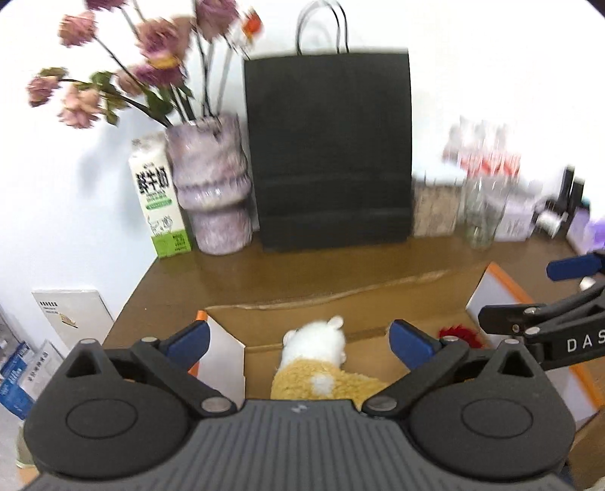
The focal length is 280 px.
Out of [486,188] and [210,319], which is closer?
[210,319]

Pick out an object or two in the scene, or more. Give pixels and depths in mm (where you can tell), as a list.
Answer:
- red rose (459,335)
- black paper bag (329,151): 411 mm
- flower vase (212,185): 423 mm
- open cardboard box (303,314): 283 mm
- milk carton (159,200): 461 mm

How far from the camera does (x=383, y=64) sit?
33.3 centimetres

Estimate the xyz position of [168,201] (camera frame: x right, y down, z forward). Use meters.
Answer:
(-0.238, -0.093, 0.467)

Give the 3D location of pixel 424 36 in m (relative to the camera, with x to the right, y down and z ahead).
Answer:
(0.238, -0.416, 0.383)

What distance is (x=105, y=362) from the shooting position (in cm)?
6.9

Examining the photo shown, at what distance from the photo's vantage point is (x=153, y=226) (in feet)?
1.571

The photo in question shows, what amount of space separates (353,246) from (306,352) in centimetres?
27.9

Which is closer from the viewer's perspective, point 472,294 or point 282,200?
point 472,294

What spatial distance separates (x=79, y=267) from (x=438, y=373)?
918mm

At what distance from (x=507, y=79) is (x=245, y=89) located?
55.4cm

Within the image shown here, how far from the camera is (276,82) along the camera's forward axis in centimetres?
36.3

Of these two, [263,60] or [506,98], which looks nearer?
[263,60]

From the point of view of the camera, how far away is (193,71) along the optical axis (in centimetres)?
38.9

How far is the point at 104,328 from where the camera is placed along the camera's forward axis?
0.781 metres

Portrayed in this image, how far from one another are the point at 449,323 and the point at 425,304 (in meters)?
0.046

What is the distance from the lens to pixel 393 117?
0.373 m

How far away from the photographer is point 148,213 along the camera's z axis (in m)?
0.465
